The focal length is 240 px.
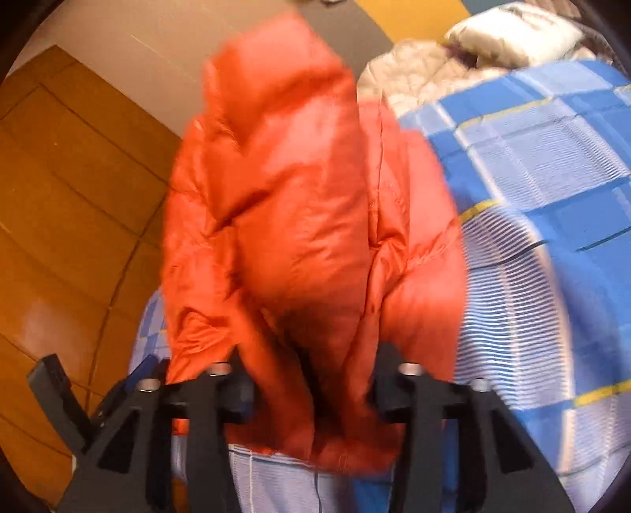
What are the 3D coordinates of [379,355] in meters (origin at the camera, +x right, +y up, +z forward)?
(0.023, -0.033, 0.082)

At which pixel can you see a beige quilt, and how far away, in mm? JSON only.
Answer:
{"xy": [426, 74], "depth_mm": 483}

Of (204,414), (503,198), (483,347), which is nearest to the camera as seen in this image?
(204,414)

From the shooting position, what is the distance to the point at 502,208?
0.490ft

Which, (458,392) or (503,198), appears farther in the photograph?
(503,198)

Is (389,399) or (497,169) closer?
(389,399)

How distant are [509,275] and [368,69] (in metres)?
0.69

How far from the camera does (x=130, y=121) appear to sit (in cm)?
89.3

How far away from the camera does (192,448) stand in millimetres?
42

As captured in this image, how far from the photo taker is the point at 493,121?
184mm

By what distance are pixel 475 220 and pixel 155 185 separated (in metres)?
1.33

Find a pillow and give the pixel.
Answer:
[513, 31]

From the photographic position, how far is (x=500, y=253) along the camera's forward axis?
0.14 m

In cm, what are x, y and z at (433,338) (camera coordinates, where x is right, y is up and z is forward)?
(5.4, -3.5, 10.0)

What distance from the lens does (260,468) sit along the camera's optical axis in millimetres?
166

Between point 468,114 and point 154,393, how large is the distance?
364mm

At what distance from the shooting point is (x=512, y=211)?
0.14 m

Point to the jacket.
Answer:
(295, 198)

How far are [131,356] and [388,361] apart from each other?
104.6cm

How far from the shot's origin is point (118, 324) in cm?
73.2
